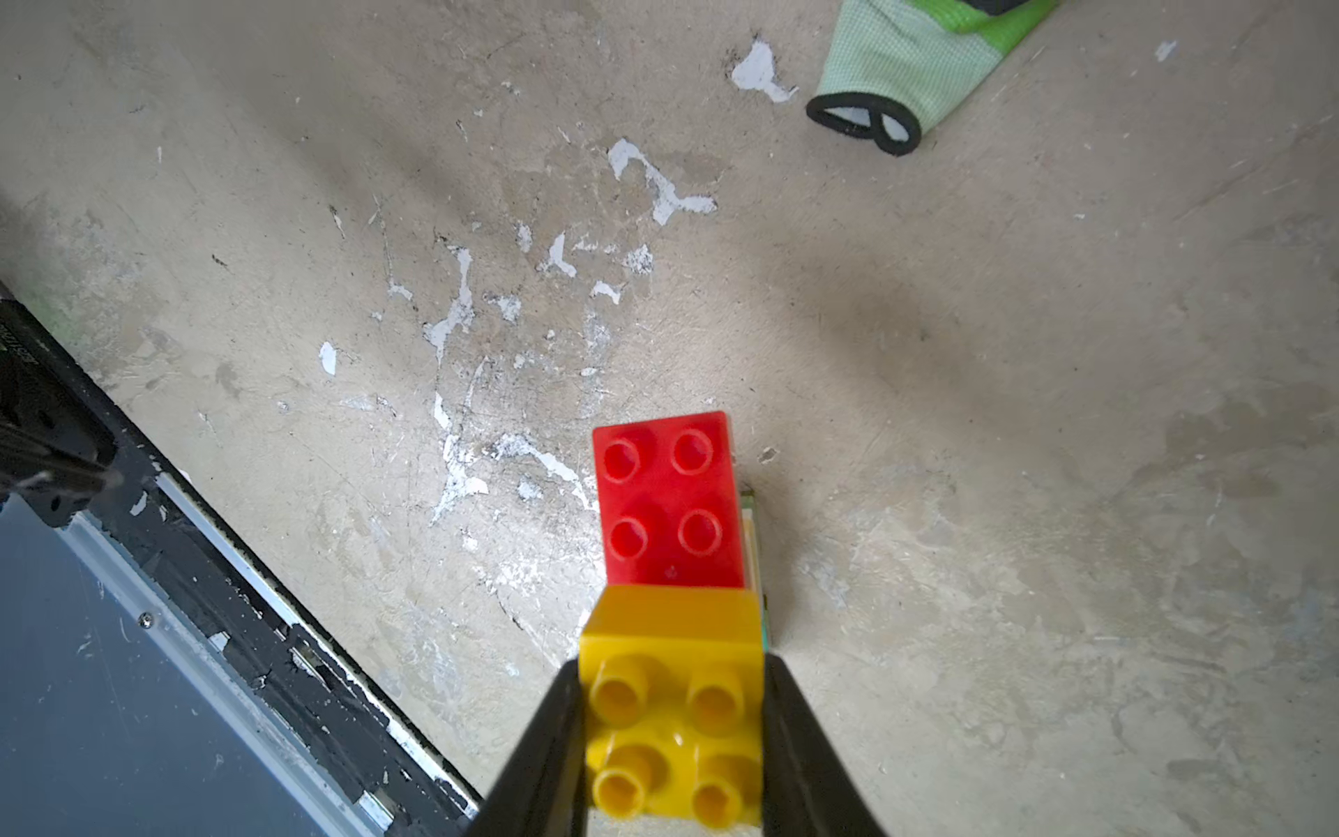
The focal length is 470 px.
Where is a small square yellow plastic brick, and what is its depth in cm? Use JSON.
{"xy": [671, 643], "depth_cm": 8.0}
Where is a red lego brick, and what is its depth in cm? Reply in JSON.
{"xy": [662, 463], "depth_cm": 10.3}
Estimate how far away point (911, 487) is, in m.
0.22
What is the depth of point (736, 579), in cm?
10.1
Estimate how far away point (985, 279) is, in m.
0.21
